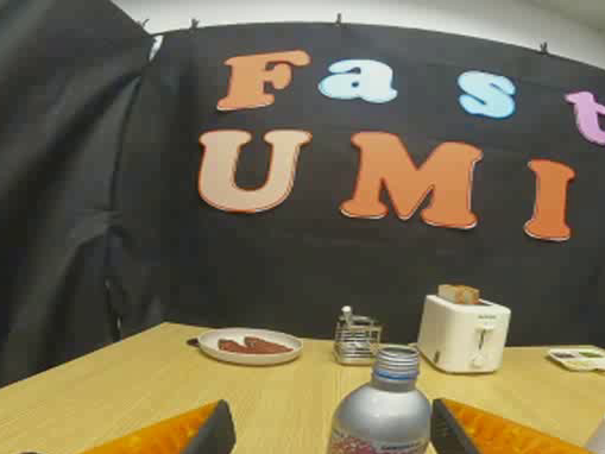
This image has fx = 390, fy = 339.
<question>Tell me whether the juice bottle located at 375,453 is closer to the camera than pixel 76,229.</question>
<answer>Yes.</answer>
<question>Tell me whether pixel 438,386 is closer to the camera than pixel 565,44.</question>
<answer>Yes.</answer>
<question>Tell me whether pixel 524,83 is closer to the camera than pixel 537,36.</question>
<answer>Yes.</answer>
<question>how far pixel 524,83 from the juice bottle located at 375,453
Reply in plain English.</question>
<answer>Straight-line distance, pixel 524,83 to the juice bottle located at 375,453: 100.4 centimeters.</answer>
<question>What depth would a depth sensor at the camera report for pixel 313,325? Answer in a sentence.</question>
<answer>The camera is separated from pixel 313,325 by 81.5 centimeters.</answer>
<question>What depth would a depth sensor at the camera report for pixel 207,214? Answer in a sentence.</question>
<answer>In this image, the depth of pixel 207,214 is roughly 87.4 centimeters.</answer>
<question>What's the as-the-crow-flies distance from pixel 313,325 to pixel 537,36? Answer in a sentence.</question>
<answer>The straight-line distance between pixel 313,325 and pixel 537,36 is 124.4 centimeters.</answer>
